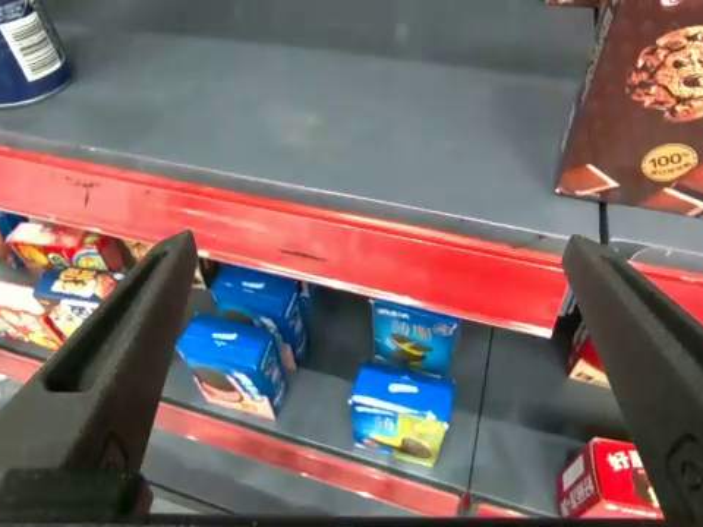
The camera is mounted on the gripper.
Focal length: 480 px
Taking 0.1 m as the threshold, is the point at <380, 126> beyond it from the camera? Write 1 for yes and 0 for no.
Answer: 1
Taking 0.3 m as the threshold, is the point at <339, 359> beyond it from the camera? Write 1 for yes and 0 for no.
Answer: 1
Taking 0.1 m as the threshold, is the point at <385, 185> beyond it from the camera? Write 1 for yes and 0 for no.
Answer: 1
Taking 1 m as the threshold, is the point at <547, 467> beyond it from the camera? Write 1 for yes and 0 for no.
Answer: 0
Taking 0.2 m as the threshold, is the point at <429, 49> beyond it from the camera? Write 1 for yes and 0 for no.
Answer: 1
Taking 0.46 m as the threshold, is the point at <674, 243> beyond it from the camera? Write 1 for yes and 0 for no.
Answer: 0
